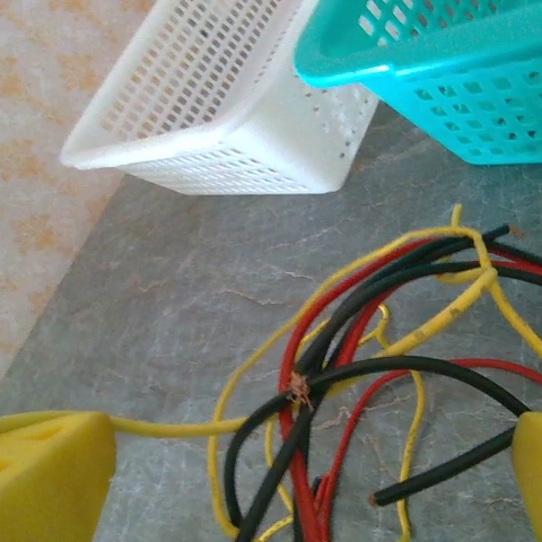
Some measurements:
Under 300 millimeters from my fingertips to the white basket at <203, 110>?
No
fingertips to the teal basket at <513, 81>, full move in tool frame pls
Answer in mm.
It's 68 millimeters to the right, 64 millimeters up and 94 millimeters forward.
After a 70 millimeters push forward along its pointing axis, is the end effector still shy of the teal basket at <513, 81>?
Yes
